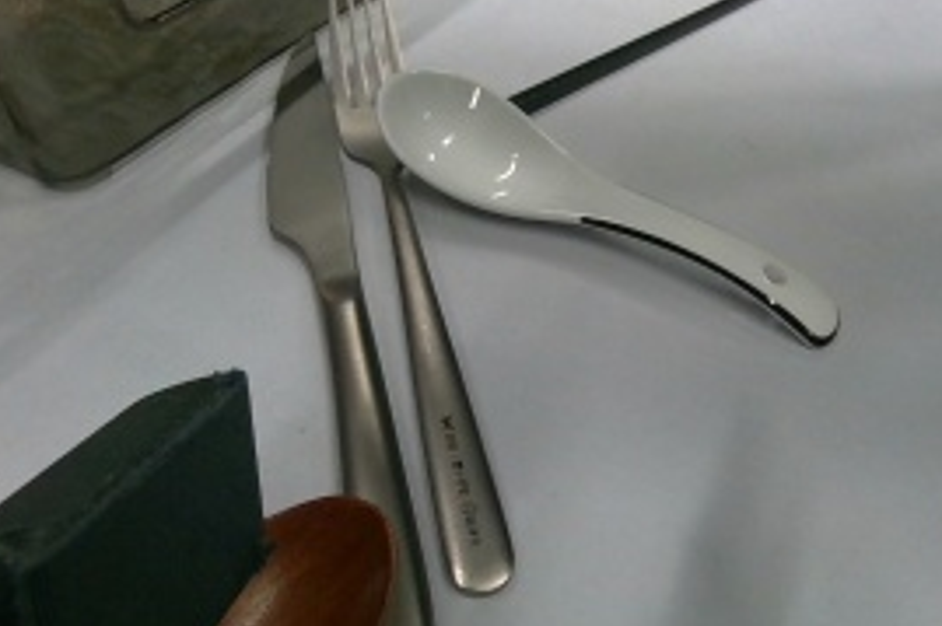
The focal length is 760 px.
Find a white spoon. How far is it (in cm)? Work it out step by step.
Position in the image: (463, 134)
Opposite edges: (379, 97), (836, 325)
Apparent size = √((836 − 379)² + (325 − 97)²) = 511 px
Physical size ≈ 13.4 cm
Depth = focal length × physical size / apparent size = 760 × 13.4 / 511 = 19.9 cm
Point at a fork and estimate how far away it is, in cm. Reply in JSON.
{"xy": [365, 64], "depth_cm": 25.6}
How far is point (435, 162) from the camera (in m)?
0.202
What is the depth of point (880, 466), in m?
0.168
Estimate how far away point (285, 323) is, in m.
0.181
